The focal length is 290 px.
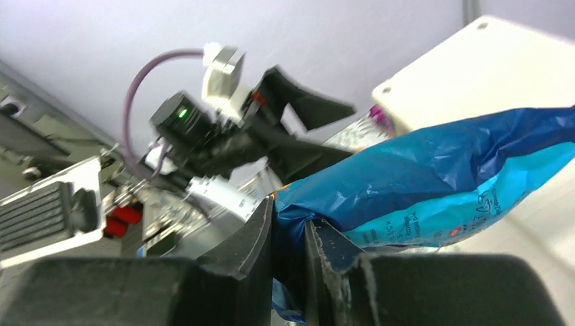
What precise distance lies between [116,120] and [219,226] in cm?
42.5

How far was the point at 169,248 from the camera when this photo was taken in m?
0.979

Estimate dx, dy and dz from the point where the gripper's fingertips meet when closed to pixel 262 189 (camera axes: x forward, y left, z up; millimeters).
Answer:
(772, 86, -55)

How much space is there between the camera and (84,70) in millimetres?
645

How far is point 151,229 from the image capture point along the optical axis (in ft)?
3.569

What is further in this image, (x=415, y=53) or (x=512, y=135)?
(x=415, y=53)

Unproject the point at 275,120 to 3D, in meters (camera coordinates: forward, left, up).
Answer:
(0.367, 0.018, 0.057)

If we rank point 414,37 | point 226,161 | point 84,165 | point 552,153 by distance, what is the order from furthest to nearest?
point 414,37 → point 84,165 → point 226,161 → point 552,153

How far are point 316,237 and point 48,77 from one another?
79.3 cm

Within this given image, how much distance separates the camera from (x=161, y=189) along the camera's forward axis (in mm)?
882

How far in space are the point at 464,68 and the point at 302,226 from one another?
38.9cm

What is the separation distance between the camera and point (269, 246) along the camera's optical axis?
0.326 feet

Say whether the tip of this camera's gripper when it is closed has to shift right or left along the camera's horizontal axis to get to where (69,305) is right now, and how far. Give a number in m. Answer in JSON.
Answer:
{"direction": "left", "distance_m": 0.022}

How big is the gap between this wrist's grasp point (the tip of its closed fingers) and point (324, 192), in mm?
40

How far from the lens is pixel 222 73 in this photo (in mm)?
292

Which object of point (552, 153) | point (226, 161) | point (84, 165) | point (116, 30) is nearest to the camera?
point (552, 153)

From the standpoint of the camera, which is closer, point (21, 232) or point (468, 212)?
point (468, 212)

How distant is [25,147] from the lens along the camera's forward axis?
59.0 cm

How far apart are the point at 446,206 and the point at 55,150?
2.296 ft

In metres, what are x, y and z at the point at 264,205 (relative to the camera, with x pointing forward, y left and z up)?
(0.126, 0.011, -0.017)

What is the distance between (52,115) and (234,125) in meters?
0.573

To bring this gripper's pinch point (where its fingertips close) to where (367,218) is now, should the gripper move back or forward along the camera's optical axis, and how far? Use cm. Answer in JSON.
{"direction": "back", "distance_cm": 3.6}

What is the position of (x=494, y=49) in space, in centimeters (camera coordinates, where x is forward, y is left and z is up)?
(38.2, -26.9, 15.4)

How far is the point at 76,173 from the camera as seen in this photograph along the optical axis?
69.6cm

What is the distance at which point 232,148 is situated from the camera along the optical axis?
35.9 centimetres

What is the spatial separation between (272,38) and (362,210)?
70.2 cm

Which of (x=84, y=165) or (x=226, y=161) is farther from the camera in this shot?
(x=84, y=165)
